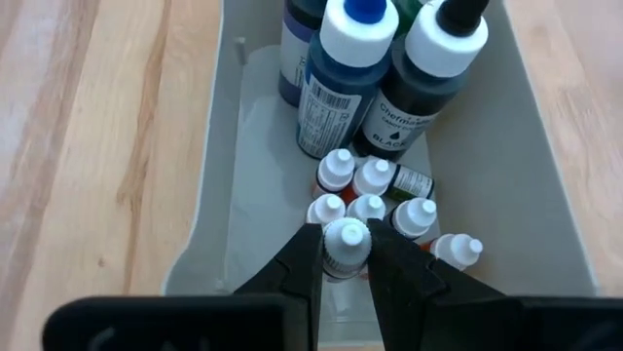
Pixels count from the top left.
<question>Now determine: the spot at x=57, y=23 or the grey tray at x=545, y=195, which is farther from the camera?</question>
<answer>spot at x=57, y=23</answer>
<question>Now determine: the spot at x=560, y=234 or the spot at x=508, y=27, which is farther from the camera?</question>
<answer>spot at x=508, y=27</answer>
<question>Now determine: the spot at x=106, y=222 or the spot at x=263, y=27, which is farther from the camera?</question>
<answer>spot at x=263, y=27</answer>
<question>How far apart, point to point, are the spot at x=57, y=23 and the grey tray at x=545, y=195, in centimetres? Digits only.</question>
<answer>29.5</answer>
